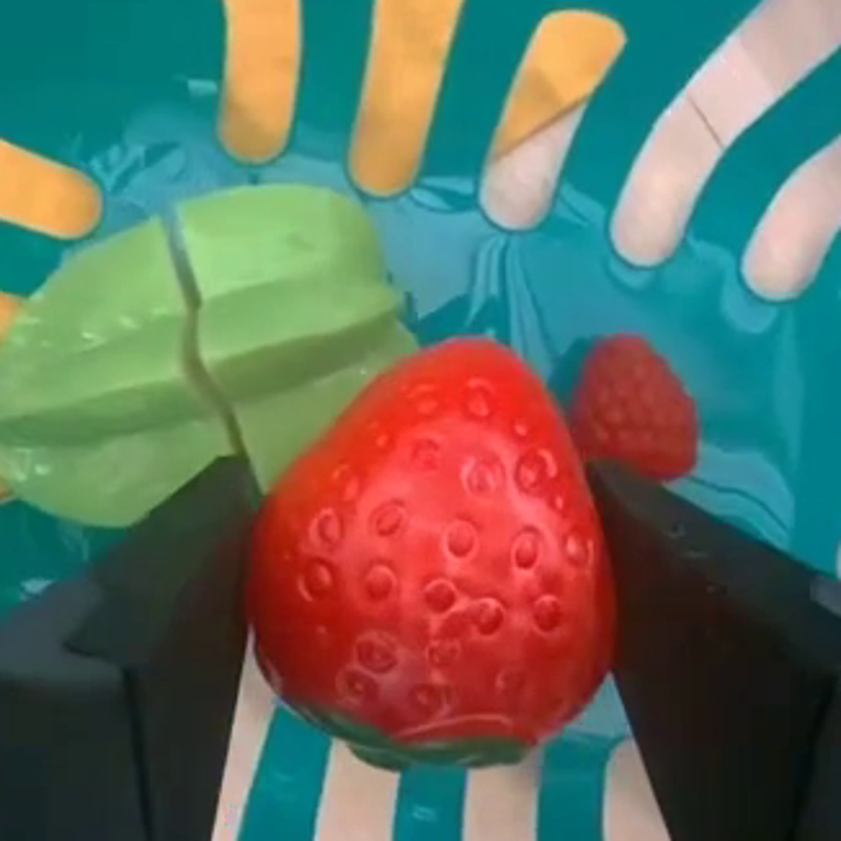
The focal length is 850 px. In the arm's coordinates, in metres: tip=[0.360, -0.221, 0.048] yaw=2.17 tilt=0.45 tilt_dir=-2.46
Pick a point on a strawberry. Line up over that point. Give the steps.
Strawberry: at (437, 555)
Going straight down, the gripper lands at: (411, 526)
Error right in the image: about 0.002 m
Error up in the image: about -0.001 m
Image right, in the arm's axes = (cos(yaw), sin(yaw)) = (cos(2.17), sin(2.17)) = (-0.564, 0.826)
Image up, in the arm's axes = (-sin(yaw), cos(yaw)) = (-0.826, -0.564)
Move = error right * image right + error up * image up = 0.002 * (-0.564, 0.826) + (-0.001) * (-0.826, -0.564) = (0.000, 0.002) m
Target = tip + move = (0.360, -0.221) + (0.000, 0.002) = (0.360, -0.219) m
Length of the move = sqrt(0.000^2 + 0.002^2) = 0.002 m
Lined up before the move (within 0.02 m)? 0.002 < 0.02, so yes
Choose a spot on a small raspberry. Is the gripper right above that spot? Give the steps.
Small raspberry: at (625, 403)
Going straight down, the gripper lands at: (411, 526)
Error right in the image: about 0.042 m
Error up in the image: about 0.020 m
Image right, in the arm's axes = (cos(yaw), sin(yaw)) = (cos(2.17), sin(2.17)) = (-0.564, 0.826)
Image up, in the arm's axes = (-sin(yaw), cos(yaw)) = (-0.826, -0.564)
Move = error right * image right + error up * image up = 0.042 * (-0.564, 0.826) + 0.020 * (-0.826, -0.564) = (-0.040, 0.023) m
Target = tip + move = (0.360, -0.221) + (-0.040, 0.023) = (0.320, -0.198) m
Length of the move = sqrt((-0.040)^2 + 0.023^2) = 0.046 m
Lined up (within 0.02 m)? 0.046 >= 0.02, so no
